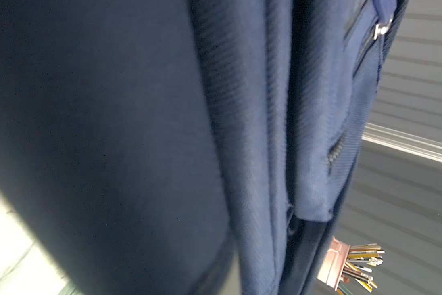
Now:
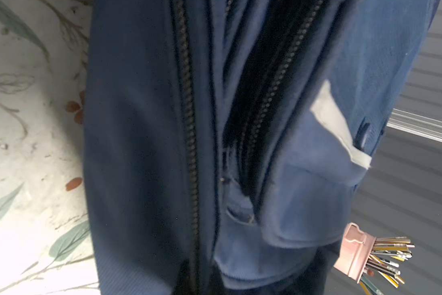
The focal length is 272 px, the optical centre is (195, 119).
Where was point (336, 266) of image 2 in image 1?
[318, 275]
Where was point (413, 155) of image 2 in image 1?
[382, 165]
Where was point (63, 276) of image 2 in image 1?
out of view
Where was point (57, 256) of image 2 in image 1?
out of view
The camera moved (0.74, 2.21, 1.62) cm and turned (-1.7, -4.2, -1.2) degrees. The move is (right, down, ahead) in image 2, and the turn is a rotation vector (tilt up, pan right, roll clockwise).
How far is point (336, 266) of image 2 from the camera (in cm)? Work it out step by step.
Same point in image 1: (318, 275)
Lens distortion: small, but non-square pixels can throw off triangulation
Estimated depth ≈ 55.6 cm
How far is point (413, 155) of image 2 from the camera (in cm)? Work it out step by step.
Same point in image 1: (382, 165)
Lens distortion: small
Corrected for the turn = (382, 165) rotated by (1.7, 4.2, 1.2) degrees = (411, 163)
Disparity in y = 163 − 155 = 8 px, too small to triangulate
Estimated depth ≈ 73.8 cm
